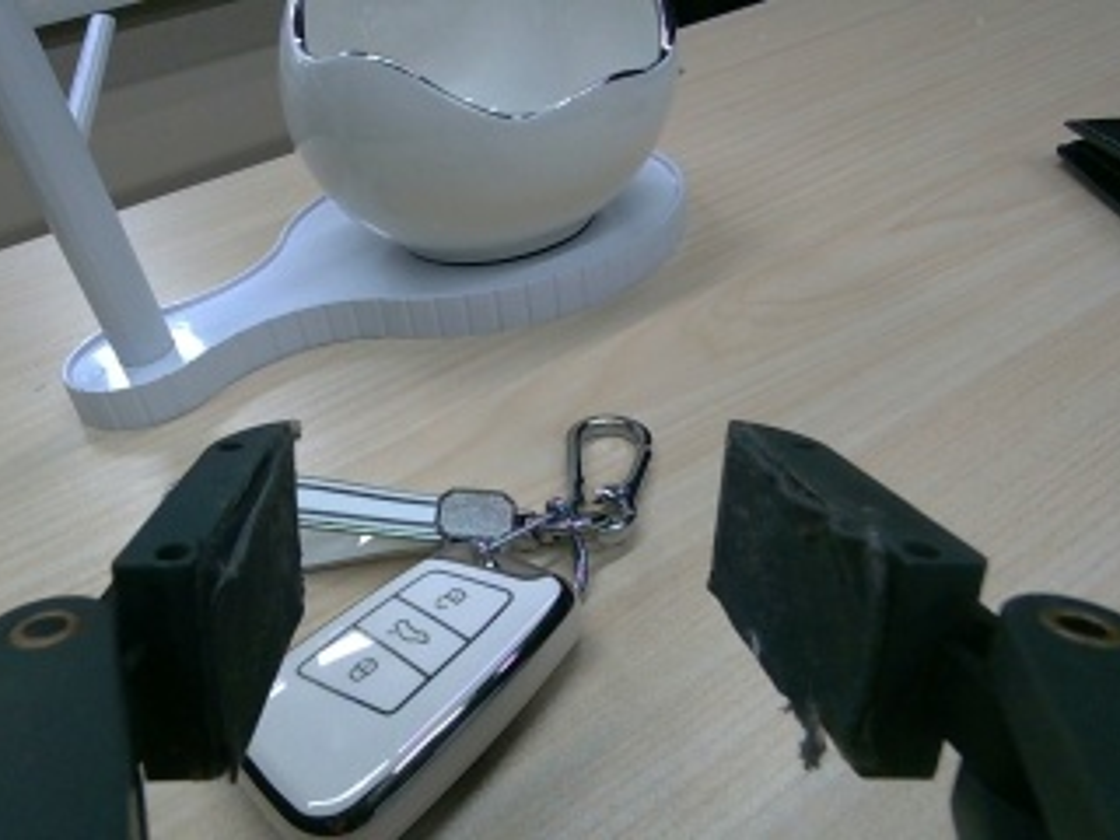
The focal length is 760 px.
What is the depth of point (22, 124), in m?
0.22
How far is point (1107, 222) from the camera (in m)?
0.26
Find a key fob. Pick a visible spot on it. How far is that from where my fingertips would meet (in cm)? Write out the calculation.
Where the fingertips would meet: at (512, 470), depth ≈ 11.4 cm
Key fob: at (414, 673), depth ≈ 13.5 cm
Forward = object depth - fingertip depth = 13.5 - 11.4 = 2.1 cm
Right of the fingertips ≈ -1.6 cm
Down from the fingertips ≈ 3.8 cm
Total distance = √(forward² + right² + down²) = √(2.1² + (-1.6)² + 3.8²) = 4.6 cm
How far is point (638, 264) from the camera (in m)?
0.26
